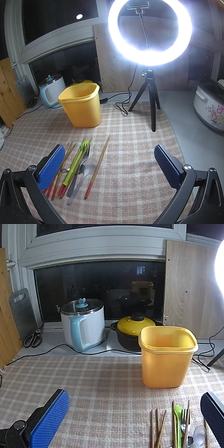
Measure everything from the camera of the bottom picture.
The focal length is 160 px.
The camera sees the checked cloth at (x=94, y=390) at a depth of 16.4 inches.
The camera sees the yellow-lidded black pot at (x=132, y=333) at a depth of 20.9 inches.
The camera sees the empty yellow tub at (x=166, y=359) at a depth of 13.6 inches.
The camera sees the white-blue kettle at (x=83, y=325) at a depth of 21.3 inches.
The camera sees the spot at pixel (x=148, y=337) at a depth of 16.8 inches.
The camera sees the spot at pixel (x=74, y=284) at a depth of 27.5 inches.
